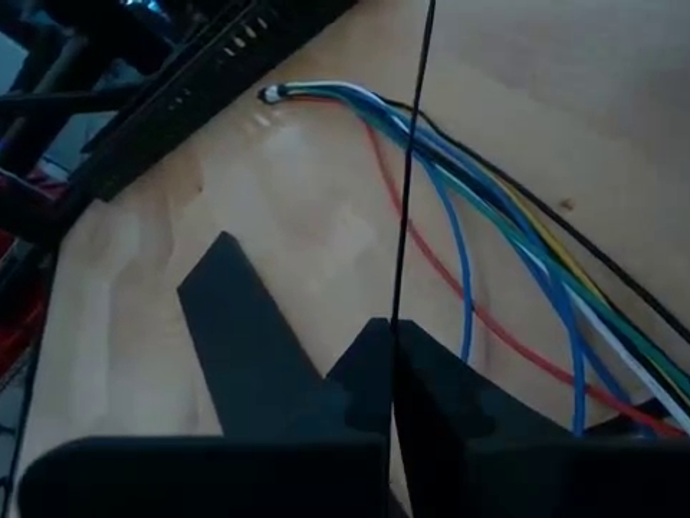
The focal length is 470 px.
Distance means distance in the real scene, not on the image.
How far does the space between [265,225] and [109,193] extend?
0.34 m

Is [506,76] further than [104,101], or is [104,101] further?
[104,101]

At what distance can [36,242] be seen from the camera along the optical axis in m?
0.61

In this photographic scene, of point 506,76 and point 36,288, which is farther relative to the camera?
point 36,288

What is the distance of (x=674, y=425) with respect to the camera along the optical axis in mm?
118

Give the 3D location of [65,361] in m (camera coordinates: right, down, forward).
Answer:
(-0.243, 0.090, 0.406)

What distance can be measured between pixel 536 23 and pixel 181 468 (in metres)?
0.25

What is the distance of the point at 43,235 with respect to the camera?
0.61m

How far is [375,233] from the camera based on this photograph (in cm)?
22.4

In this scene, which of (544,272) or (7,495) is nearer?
(544,272)

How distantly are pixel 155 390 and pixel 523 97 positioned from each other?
259 millimetres

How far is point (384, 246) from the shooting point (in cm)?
21.6

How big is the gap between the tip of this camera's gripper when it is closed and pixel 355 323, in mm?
97

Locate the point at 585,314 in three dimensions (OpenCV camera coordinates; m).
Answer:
(0.074, 0.017, 0.143)

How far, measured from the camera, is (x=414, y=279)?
19.6 cm

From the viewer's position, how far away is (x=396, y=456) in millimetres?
162

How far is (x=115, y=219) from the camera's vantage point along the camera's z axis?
501mm

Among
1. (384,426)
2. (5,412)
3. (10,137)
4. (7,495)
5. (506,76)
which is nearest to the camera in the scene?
(384,426)

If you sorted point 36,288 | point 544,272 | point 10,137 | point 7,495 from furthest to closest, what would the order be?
point 10,137 → point 36,288 → point 7,495 → point 544,272

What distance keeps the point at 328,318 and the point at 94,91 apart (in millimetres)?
494

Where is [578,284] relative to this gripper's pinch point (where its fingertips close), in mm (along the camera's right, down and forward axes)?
(61, -11, 35)

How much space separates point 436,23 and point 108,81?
2.855ft

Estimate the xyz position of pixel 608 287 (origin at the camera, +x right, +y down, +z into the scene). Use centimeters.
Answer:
(8.2, 0.9, 14.5)

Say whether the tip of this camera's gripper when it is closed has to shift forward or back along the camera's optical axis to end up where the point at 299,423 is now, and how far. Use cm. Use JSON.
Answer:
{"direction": "back", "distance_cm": 4.7}

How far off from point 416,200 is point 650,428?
0.13 meters

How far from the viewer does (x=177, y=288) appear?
0.31 metres

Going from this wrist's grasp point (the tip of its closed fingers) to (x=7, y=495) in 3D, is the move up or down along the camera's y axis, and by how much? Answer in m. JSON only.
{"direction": "down", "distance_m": 0.162}
